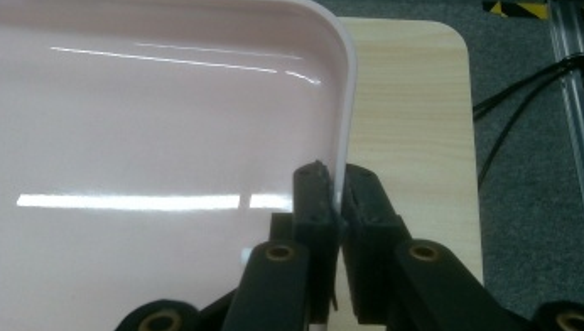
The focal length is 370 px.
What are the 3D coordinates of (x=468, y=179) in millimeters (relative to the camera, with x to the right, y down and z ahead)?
(110, 9, 226)

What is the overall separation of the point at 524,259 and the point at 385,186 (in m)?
0.73

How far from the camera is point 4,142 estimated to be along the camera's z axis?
189mm

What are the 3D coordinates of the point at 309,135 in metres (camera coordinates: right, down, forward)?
(0.008, -0.013, 0.168)

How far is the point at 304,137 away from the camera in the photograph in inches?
6.66

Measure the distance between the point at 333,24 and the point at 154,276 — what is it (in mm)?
133

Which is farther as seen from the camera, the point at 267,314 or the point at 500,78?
the point at 500,78

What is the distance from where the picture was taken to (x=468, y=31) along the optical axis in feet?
3.11

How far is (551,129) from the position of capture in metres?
0.86

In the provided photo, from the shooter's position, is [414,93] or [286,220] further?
[414,93]

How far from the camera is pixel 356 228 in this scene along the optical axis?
0.08 meters

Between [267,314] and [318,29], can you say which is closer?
[267,314]

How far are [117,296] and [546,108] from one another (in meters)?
1.01

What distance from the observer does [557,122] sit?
86.3cm

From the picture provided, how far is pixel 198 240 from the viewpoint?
0.551ft

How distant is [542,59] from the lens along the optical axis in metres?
0.91

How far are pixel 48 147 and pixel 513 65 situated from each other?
1030 mm

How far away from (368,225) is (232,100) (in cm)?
11.9

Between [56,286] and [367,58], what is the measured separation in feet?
0.74

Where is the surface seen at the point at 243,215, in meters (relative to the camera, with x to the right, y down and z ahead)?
(-0.022, 0.023, 0.167)

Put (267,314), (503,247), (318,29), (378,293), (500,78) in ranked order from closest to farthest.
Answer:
(267,314) < (378,293) < (318,29) < (503,247) < (500,78)

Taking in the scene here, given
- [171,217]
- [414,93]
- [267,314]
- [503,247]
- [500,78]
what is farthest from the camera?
[500,78]

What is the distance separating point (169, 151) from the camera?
0.583 ft
